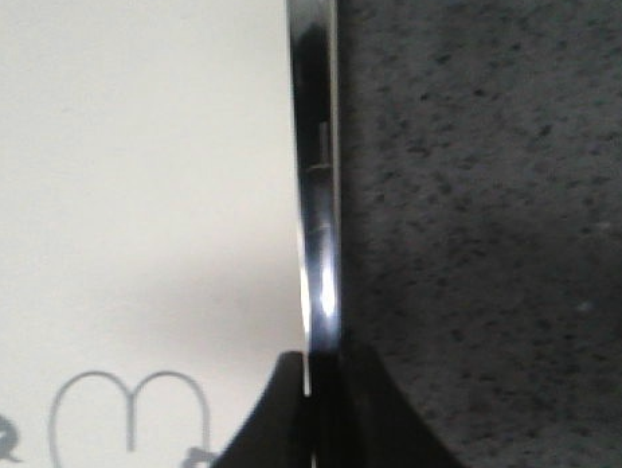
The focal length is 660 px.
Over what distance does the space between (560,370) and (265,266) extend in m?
0.090

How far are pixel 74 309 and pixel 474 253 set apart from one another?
4.71 inches

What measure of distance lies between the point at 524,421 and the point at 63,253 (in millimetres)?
143

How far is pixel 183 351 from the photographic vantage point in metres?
0.197

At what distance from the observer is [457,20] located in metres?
0.193

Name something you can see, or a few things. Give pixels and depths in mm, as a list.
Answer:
- tray [93,112]: 199 mm
- slim shiny silver utensil [313,152]: 122 mm

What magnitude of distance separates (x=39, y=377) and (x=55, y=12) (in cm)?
10.9

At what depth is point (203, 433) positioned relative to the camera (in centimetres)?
19.6

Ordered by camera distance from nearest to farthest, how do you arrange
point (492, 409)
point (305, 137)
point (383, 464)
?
point (383, 464)
point (305, 137)
point (492, 409)

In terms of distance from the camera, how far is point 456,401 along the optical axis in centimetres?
19.2

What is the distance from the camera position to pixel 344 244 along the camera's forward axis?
0.195m

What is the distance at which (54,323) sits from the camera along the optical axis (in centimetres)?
20.0

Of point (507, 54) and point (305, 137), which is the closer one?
point (305, 137)

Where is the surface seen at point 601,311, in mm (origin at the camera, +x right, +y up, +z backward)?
(83, -22, -189)

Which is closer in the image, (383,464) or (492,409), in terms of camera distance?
(383,464)

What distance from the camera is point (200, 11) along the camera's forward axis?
0.196m

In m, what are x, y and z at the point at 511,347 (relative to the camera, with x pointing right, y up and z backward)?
(0.058, -0.033, -0.191)

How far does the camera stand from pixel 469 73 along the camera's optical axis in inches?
7.58
